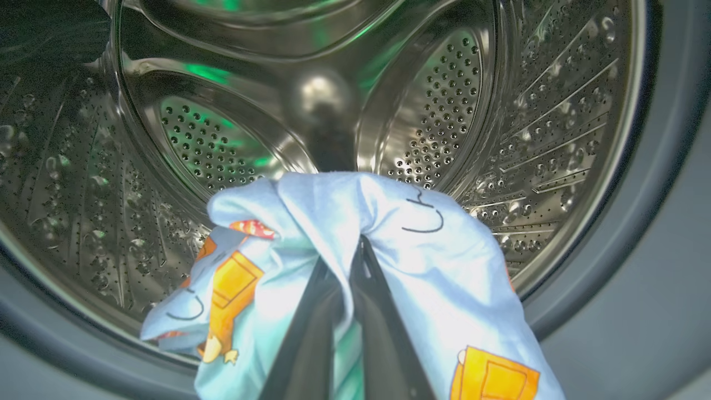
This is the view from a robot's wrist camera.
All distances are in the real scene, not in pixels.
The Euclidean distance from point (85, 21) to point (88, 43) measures 1.9 cm.
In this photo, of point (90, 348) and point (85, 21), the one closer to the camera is point (90, 348).
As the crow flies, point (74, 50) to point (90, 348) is 22.8 cm.
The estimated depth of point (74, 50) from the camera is 20.7 cm.
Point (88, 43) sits 21.5 cm from the camera.
